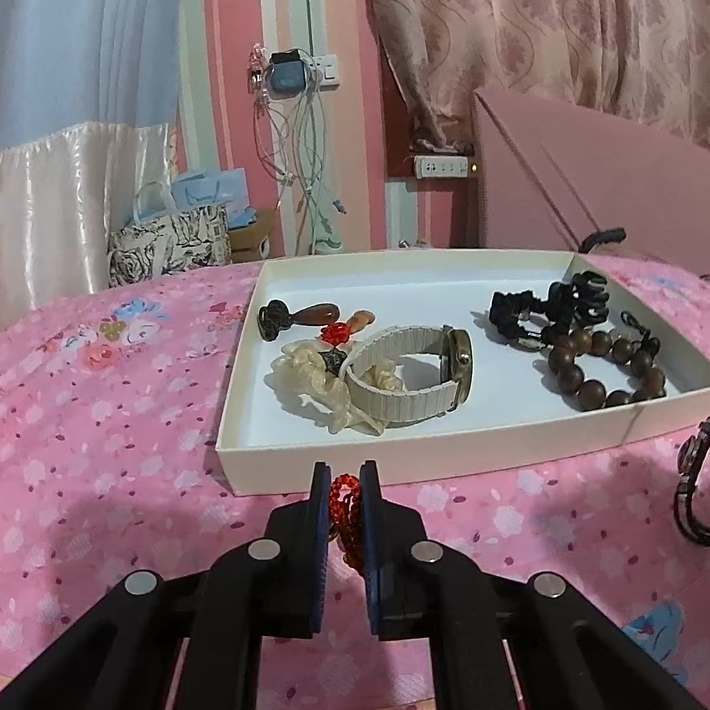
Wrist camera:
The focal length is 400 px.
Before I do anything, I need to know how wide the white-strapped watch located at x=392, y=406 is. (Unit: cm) 6.9 centimeters
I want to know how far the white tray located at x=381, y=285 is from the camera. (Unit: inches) 14.6 inches
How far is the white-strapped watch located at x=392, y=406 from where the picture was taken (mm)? 200 millimeters
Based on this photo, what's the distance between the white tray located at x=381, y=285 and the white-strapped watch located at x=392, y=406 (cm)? 19.8 centimeters
